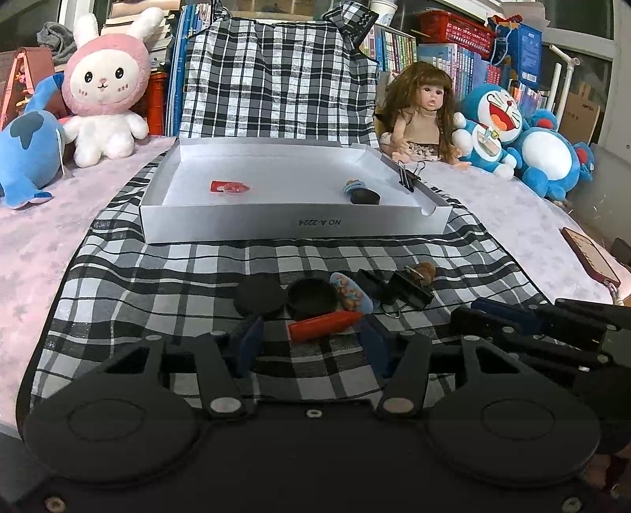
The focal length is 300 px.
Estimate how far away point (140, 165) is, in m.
0.372
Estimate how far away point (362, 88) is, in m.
0.538
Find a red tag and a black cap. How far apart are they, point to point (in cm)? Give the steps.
Red tag: pixel (231, 187), depth: about 30.7 cm
Black cap: pixel (365, 195), depth: about 32.7 cm
Gap in the image plane: about 14.8 cm
Depth gap = 32.7 - 30.7 = 2.0 cm
Straight-line distance = sqrt(gap in the image plane^2 + depth gap^2) = sqrt(14.8^2 + 2.0^2) = 14.9 cm
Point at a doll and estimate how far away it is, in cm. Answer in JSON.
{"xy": [422, 115], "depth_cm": 55.0}
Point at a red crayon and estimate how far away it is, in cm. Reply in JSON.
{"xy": [325, 326], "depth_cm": 16.5}
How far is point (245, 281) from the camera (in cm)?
19.2
